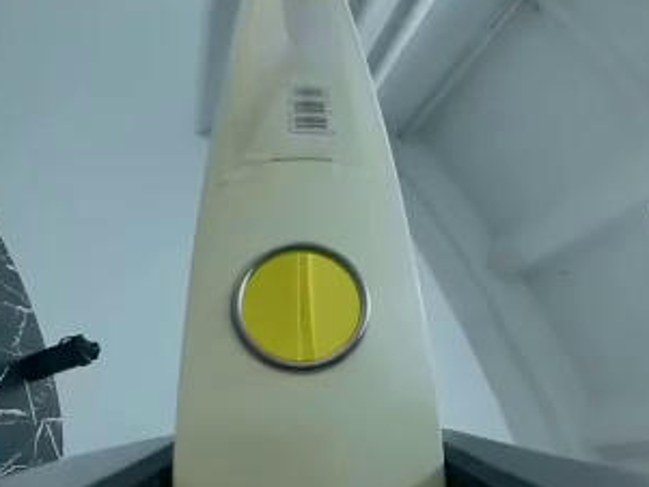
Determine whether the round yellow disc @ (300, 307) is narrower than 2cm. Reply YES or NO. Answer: NO
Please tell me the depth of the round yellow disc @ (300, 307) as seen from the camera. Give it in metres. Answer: 0.102m
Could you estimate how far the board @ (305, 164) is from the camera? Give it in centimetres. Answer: 11.8cm
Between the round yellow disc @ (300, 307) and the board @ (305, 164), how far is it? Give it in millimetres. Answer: 55mm
